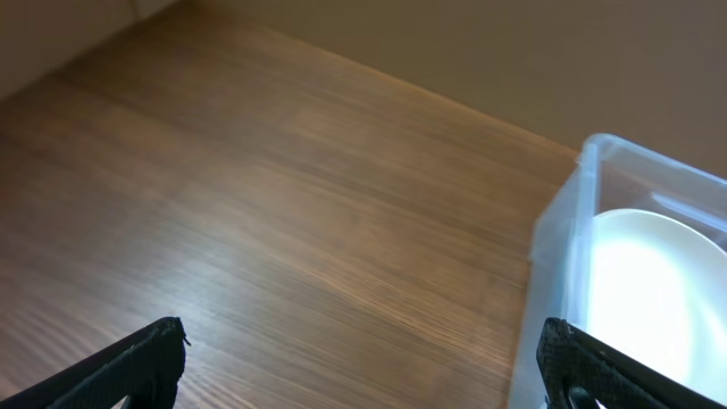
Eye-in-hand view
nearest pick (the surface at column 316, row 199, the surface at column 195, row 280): The surface at column 195, row 280
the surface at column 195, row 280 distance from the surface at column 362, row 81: 39.4 centimeters
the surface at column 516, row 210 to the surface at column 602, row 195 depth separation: 6.7 centimeters
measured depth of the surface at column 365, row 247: 41.9 centimeters
